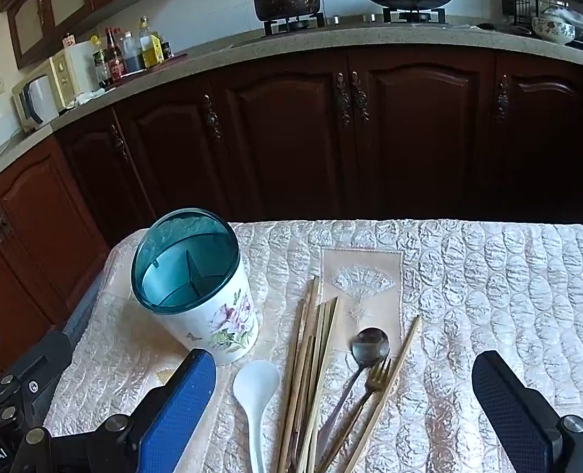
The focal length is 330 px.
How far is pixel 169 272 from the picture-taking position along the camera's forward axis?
35.7cm

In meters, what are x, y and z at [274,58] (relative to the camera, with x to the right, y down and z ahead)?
(-0.062, -0.488, 0.814)

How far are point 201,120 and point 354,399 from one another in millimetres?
933

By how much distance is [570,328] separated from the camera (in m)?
0.27

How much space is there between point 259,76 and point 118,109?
53.1 cm

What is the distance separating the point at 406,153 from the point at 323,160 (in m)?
0.25

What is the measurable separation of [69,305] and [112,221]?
0.43 m

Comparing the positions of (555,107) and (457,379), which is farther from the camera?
(555,107)

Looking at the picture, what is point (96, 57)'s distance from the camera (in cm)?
113.7

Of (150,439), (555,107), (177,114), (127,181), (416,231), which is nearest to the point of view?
(150,439)

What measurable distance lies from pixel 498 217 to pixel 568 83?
0.52 metres

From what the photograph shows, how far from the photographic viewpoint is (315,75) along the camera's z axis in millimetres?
825

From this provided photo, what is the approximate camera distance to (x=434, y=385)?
280 mm

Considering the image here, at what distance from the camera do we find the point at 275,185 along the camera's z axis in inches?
42.35

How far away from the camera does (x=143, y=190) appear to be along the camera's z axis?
1195 mm

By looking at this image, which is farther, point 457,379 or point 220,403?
point 220,403

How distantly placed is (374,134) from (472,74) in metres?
0.33

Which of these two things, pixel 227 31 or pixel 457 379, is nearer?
pixel 457 379

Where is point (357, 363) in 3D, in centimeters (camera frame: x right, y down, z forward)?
(6.8, 13.4, 32.5)

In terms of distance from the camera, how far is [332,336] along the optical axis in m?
0.36

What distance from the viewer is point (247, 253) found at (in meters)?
0.45

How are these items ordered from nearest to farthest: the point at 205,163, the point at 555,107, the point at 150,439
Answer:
1. the point at 150,439
2. the point at 555,107
3. the point at 205,163

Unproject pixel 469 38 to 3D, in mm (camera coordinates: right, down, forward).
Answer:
(425, -521, 639)
